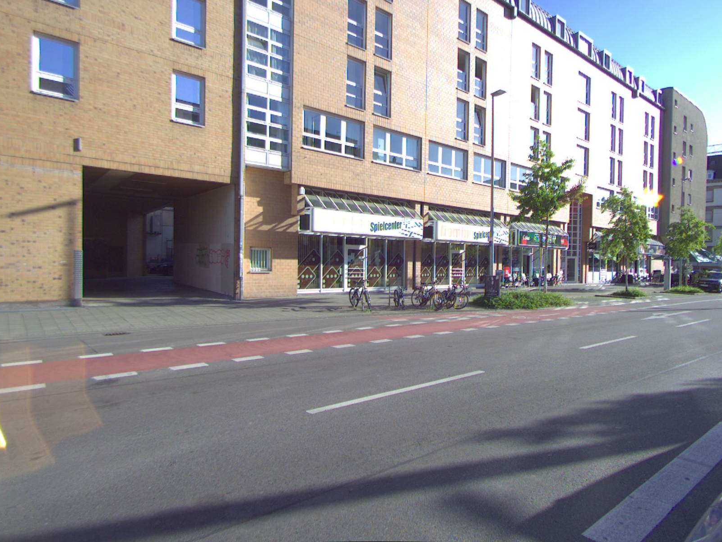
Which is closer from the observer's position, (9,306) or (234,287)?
(9,306)

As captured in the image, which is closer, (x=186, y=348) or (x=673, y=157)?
(x=186, y=348)

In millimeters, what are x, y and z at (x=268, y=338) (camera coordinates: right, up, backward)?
(-1964, -1386, -9679)

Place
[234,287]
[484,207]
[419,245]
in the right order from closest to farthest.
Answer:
[234,287], [419,245], [484,207]

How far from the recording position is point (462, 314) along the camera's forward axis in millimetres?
14916

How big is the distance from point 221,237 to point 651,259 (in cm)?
4552

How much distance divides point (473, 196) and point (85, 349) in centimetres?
2211

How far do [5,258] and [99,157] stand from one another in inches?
154

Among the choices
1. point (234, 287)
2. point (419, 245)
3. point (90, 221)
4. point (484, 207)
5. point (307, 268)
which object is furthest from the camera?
point (90, 221)

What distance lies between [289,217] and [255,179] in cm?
210

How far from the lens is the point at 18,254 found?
1358cm

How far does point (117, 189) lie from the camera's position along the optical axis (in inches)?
814

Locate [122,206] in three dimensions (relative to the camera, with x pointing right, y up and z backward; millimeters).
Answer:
(-14365, 3747, -27717)

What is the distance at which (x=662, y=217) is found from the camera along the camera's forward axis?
45605 mm

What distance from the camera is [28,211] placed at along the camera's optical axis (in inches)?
538

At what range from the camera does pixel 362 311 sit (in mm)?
15290

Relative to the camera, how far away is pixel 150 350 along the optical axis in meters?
8.26

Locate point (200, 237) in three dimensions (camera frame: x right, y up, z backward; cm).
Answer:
(-732, 149, -2077)

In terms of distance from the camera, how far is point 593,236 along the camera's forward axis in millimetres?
36179

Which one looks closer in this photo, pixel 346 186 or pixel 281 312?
pixel 281 312

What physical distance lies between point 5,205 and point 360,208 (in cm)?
1258

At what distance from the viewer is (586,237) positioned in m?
36.5

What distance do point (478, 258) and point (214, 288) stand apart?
16239 mm
